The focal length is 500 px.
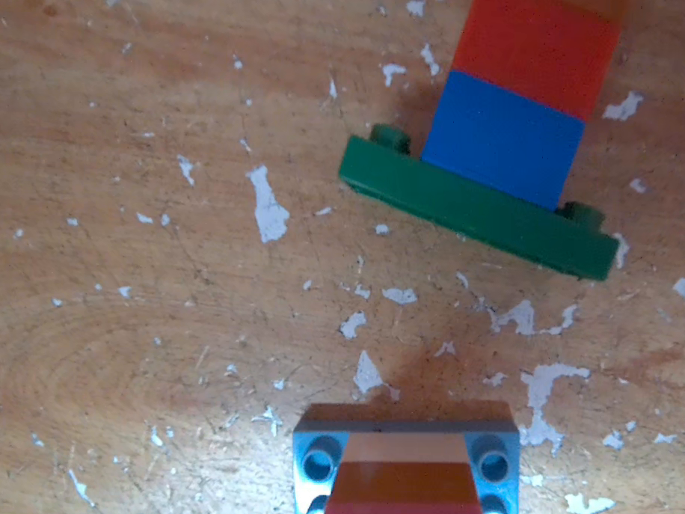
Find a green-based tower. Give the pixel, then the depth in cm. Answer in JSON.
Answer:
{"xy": [523, 75], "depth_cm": 10.6}

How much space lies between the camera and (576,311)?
135mm

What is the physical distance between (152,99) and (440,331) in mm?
100

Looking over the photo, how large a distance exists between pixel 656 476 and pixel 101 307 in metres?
0.170

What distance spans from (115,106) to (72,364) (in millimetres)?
71

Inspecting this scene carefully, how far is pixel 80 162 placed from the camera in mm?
156

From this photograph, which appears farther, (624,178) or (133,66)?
(133,66)

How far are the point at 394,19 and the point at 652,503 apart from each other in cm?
14.8

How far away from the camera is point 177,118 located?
0.151 metres

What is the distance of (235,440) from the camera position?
0.151 meters

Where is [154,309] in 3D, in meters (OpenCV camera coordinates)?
(-0.054, 0.015, 0.154)

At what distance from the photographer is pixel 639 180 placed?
0.132m

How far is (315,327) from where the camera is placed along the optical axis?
14.7 centimetres

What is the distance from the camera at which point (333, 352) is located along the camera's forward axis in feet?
0.479

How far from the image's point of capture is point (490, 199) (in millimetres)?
107

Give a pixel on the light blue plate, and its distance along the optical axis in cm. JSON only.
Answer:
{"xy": [318, 461], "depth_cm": 13.7}

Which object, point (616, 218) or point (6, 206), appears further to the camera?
point (6, 206)

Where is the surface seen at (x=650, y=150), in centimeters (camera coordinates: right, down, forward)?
(8.4, -2.7, 13.1)
